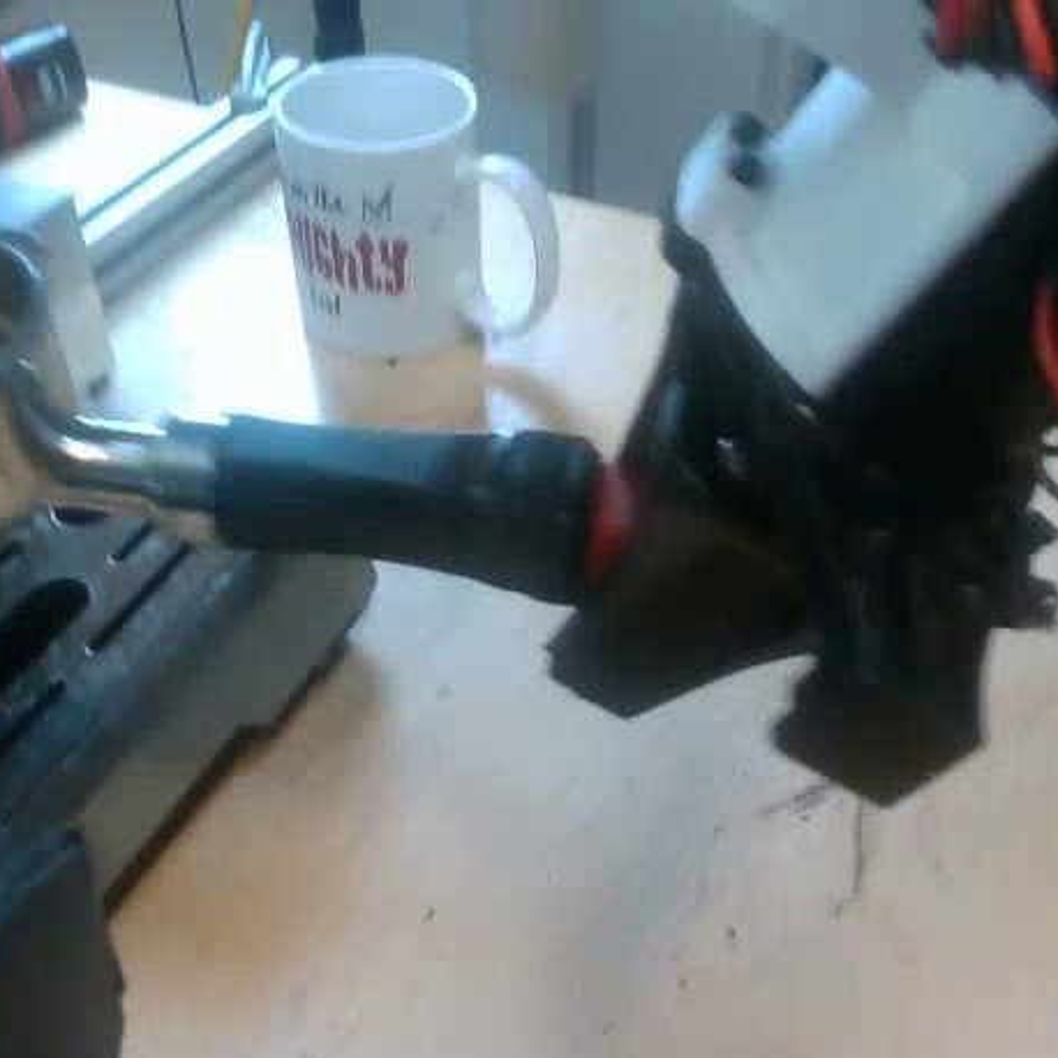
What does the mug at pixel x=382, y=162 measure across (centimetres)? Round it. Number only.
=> 10
